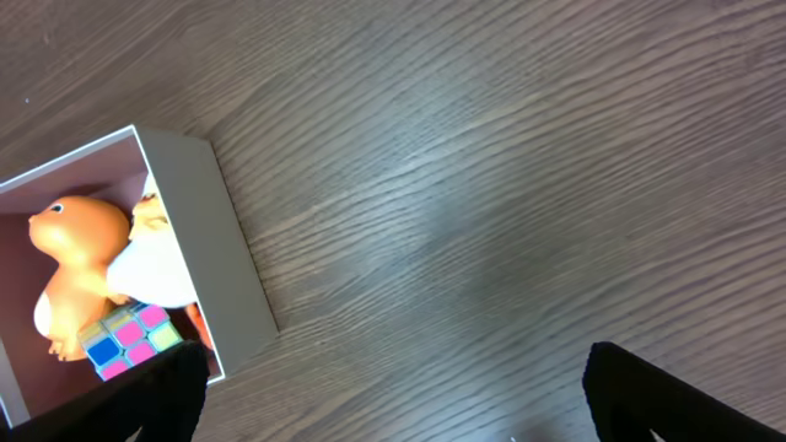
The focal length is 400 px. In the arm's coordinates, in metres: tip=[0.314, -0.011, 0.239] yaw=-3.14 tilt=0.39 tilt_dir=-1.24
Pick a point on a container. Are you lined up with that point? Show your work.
Container: at (203, 233)
Spot straight below the gripper: (428, 243)
Error right in the picture ≈ -0.172 m
Error up in the picture ≈ 0.010 m
Picture right, in the arm's axes = (cos(yaw), sin(yaw)) = (cos(-3.14), sin(-3.14)) = (-1.000, -0.002)
Picture up, in the arm's axes = (-sin(yaw), cos(yaw)) = (0.002, -1.000)
Move = error right × picture right + error up × picture up = -0.172 × (-1.000, -0.002) + 0.010 × (0.002, -1.000) = (0.172, -0.010) m
Target = tip + move = (0.314, -0.011) + (0.172, -0.010) = (0.486, -0.021) m
Length of the move = √(0.172² + (-0.010)²) = 0.172 m
Lined up (within 0.02 m)? 0.172 ≥ 0.02, so no
